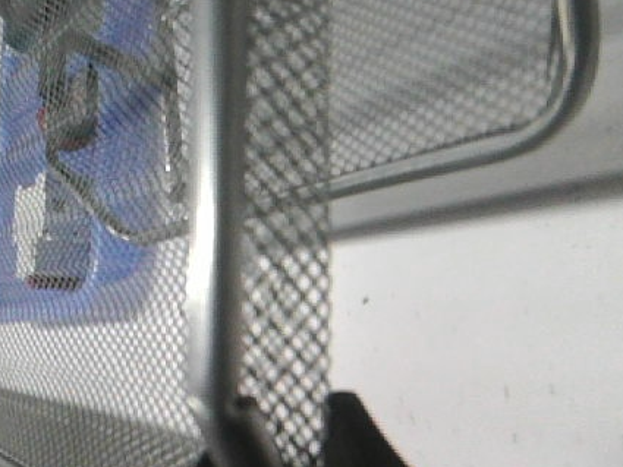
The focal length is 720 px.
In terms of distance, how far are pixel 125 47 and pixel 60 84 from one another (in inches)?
1.63

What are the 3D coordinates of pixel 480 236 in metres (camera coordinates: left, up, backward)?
(-0.045, -0.001, -0.197)

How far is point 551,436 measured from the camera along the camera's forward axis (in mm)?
176

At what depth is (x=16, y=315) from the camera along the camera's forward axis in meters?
0.267

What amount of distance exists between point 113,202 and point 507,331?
128 millimetres

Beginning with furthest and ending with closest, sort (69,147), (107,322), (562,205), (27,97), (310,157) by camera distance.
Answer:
(27,97), (69,147), (107,322), (562,205), (310,157)

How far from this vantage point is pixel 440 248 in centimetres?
20.8

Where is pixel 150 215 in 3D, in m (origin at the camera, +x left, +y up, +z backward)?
(0.049, 0.005, -0.217)

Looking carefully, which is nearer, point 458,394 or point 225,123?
point 225,123

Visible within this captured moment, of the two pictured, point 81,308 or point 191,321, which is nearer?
point 191,321

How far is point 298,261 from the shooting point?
0.079 metres

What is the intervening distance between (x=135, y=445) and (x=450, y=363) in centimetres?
9.0

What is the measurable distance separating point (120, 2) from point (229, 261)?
0.633ft

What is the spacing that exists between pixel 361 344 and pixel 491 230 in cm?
6.0

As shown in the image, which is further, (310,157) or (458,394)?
(458,394)

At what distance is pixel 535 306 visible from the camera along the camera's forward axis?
18.2 centimetres

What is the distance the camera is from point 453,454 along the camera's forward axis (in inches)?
7.82

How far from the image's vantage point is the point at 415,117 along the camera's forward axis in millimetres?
220

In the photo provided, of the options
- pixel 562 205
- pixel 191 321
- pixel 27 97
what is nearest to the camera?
pixel 191 321

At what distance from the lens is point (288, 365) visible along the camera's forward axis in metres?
0.077

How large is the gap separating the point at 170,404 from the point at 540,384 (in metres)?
0.095

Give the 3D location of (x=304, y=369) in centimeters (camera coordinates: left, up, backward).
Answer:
(0.1, -1.5, -8.0)

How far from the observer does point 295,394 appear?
7.9 cm
